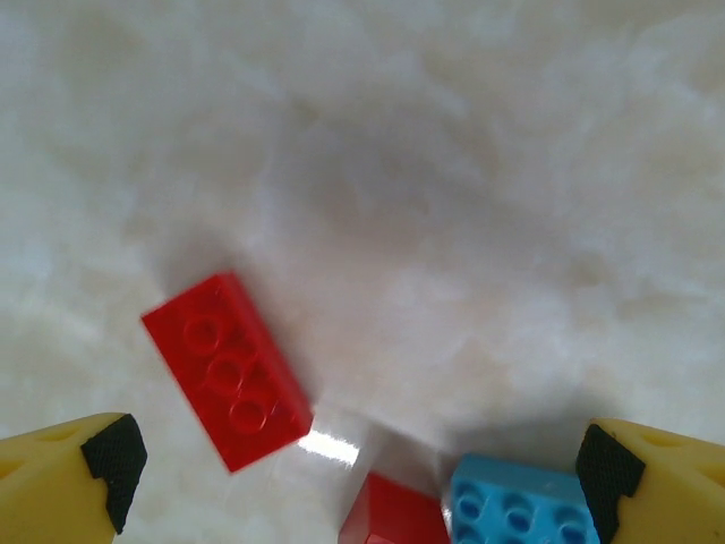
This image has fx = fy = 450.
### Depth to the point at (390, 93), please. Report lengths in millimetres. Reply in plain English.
Roughly 165 mm.

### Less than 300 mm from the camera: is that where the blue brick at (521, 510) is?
yep

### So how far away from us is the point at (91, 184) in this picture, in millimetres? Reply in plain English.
Approximately 171 mm.

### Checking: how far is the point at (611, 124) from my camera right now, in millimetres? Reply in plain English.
The depth is 163 mm.

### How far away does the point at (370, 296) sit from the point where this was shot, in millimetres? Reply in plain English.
The depth is 171 mm.

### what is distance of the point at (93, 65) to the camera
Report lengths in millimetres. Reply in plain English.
Its depth is about 167 mm.

